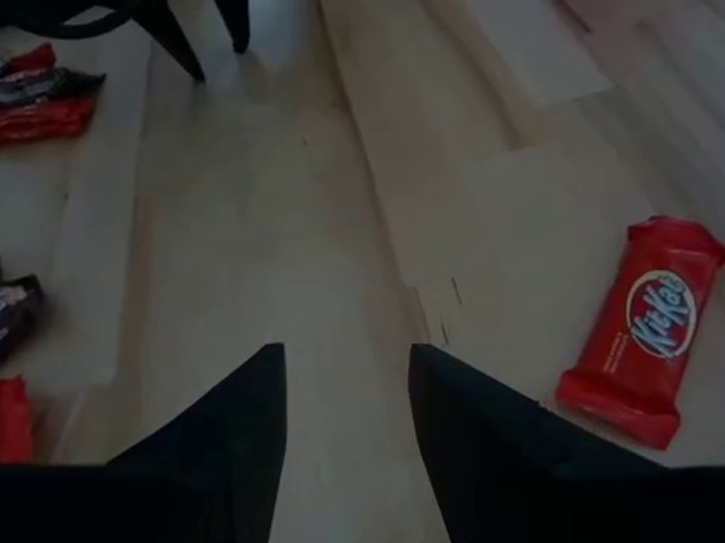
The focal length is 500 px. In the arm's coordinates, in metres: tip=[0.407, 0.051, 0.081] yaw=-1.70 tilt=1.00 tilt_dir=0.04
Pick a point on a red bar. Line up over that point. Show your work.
Red bar: at (647, 329)
Spot straight below the gripper: (398, 470)
Offset right in the picture: about 0.094 m
Offset up in the picture: about 0.042 m
Picture right, in the arm's axes = (cos(yaw), sin(yaw)) = (cos(-1.70), sin(-1.70)) = (-0.129, -0.992)
Picture up, in the arm's axes = (-sin(yaw), cos(yaw)) = (0.992, -0.129)
Move = offset right * picture right + offset up * picture up = 0.094 * (-0.129, -0.992) + 0.042 * (0.992, -0.129) = (0.030, -0.099) m
Goal = tip + move = (0.407, 0.051) + (0.030, -0.099) = (0.437, -0.048) m
Distance to move = sqrt(0.030^2 + (-0.099)^2) = 0.103 m
Lined up before moving (within 0.02 m)? 0.103 >= 0.02, so no
